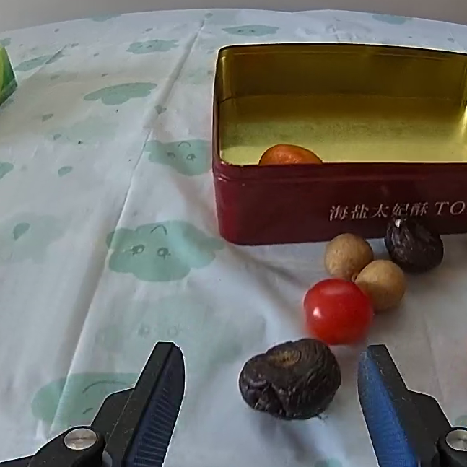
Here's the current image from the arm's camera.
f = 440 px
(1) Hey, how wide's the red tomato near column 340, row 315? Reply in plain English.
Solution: It's about 3.0 cm across.
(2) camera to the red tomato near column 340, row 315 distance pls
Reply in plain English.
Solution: About 18.5 cm from the camera.
